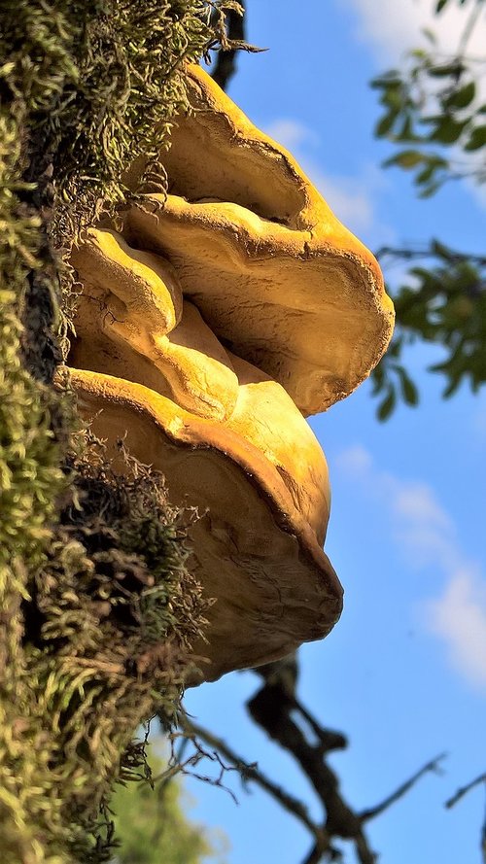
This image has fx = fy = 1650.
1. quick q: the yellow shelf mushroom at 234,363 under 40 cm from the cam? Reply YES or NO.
NO
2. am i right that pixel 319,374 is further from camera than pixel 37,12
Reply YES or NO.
YES
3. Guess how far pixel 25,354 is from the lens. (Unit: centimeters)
Around 60.5 cm
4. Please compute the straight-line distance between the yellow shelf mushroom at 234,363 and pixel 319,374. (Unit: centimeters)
Around 4.9 cm
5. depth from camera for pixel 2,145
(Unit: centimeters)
Around 60.4 cm
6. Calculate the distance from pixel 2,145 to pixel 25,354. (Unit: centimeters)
Around 7.7 cm
